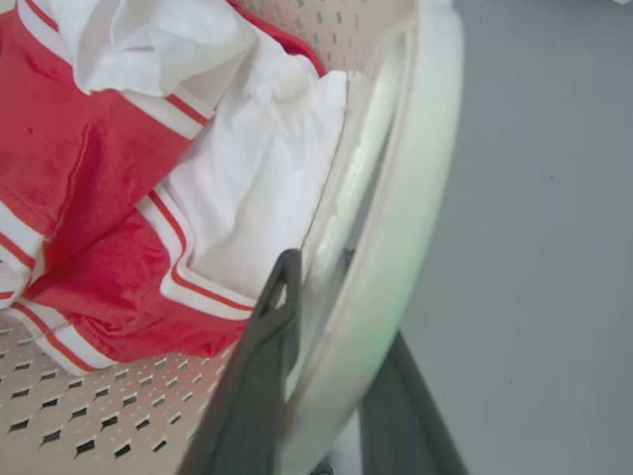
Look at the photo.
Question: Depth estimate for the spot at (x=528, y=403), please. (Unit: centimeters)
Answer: Its depth is about 32.7 cm.

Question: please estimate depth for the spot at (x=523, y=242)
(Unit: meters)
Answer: Its depth is about 0.325 m.

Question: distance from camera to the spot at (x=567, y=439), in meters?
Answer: 0.328 m or so.

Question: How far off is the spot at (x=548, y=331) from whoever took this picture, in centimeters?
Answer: That's 32.6 cm.

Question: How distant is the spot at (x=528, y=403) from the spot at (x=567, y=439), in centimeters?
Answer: roughly 4.9 cm

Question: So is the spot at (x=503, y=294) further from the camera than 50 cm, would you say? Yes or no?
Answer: No

